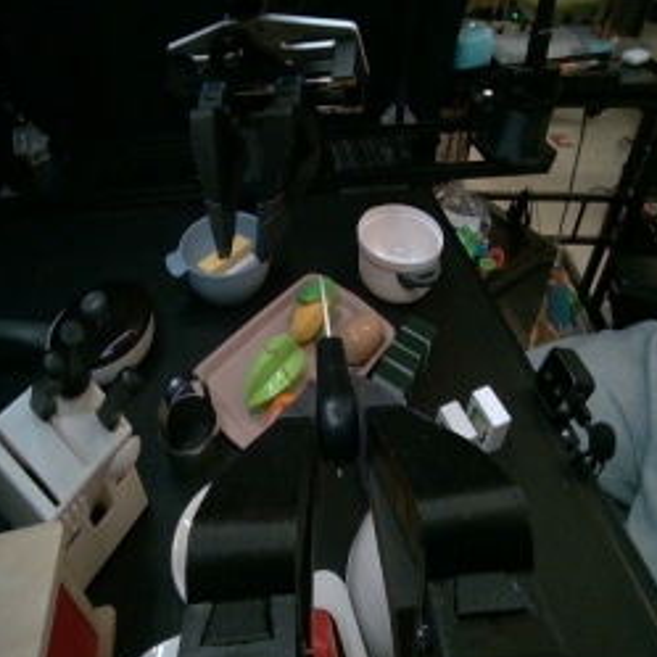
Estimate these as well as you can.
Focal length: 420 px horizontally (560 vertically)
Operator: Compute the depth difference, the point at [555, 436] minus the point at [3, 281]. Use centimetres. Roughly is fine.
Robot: -14cm.
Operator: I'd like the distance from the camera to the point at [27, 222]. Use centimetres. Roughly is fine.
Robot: 63cm.
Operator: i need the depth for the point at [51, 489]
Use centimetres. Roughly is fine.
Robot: 26cm.
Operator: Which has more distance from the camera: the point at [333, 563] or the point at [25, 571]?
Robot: The point at [333, 563].
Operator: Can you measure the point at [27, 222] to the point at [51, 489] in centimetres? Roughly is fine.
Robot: 51cm.
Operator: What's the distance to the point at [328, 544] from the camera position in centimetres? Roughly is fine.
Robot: 35cm.
